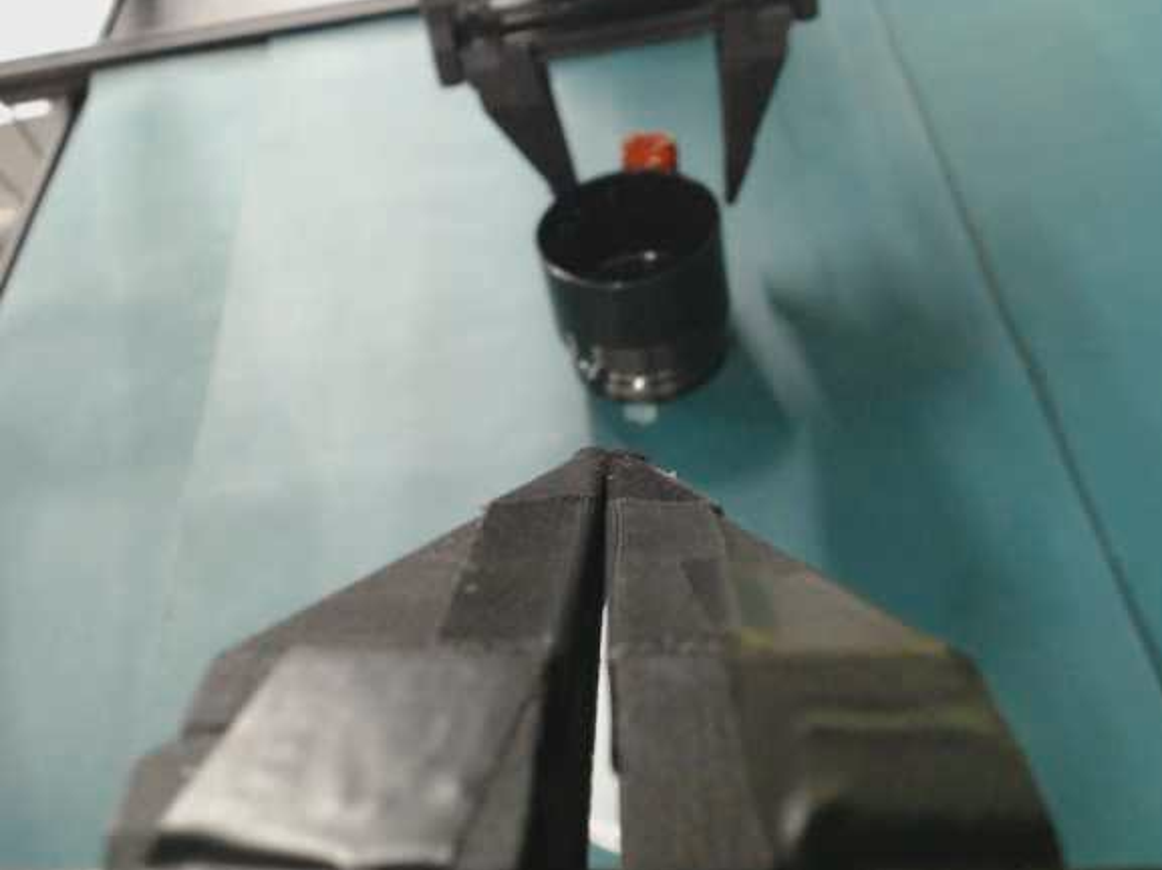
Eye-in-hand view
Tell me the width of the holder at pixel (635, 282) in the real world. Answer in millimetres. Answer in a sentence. That'd be about 68 millimetres.
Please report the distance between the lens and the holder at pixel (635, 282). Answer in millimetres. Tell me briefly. About 458 millimetres.
